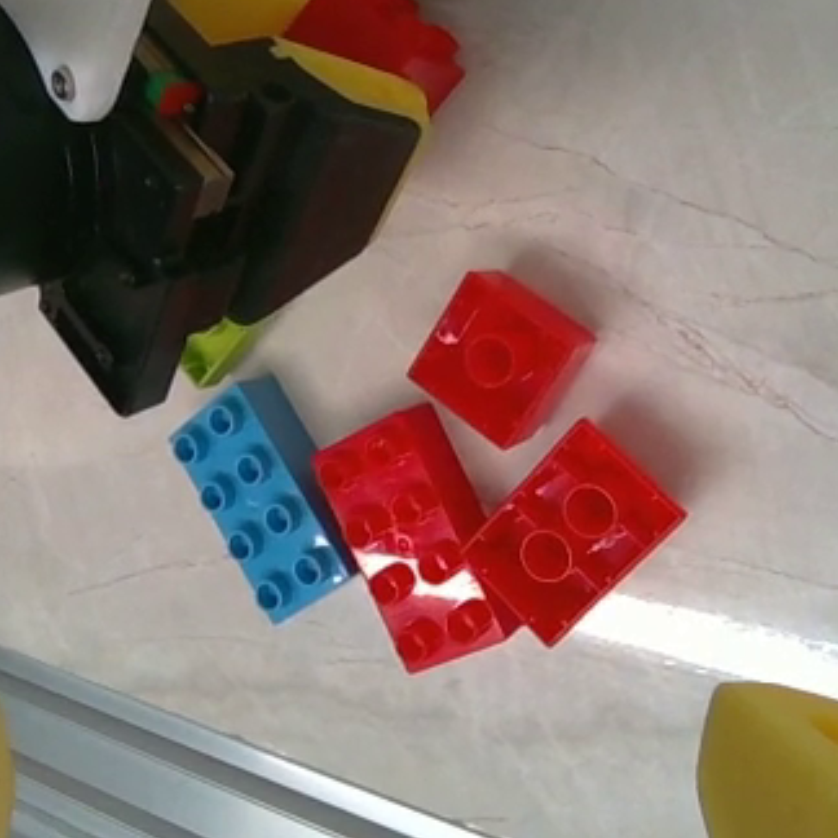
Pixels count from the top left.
Along the gripper's forward direction, how far do the fingertips have left to the small blue brick at pixel (247, 448) in centimetres? Digits only. Answer: 17.8
Does the small blue brick at pixel (247, 448) lie on the left-hand or right-hand side of the gripper? Answer: left
